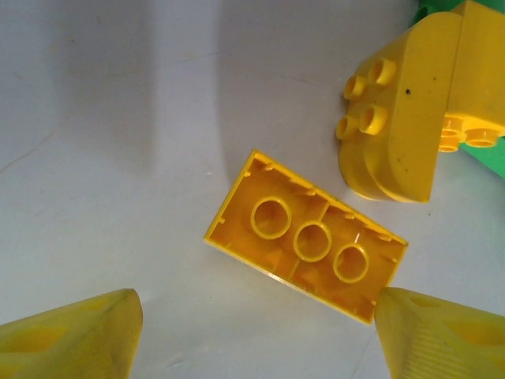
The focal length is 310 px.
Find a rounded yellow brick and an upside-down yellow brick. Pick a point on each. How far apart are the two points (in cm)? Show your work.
Rounded yellow brick: pixel (402, 118), depth ≈ 9.8 cm
Upside-down yellow brick: pixel (308, 238), depth ≈ 10.4 cm
Gap in the image plane ≈ 4.9 cm
Depth gap = 10.4 - 9.8 = 0.6 cm
Straight-line distance = √(gap in the image plane² + depth gap²) = √(4.9² + 0.6²) = 4.9 cm
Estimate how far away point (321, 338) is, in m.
0.126
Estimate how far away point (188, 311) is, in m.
0.114
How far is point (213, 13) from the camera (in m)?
0.115
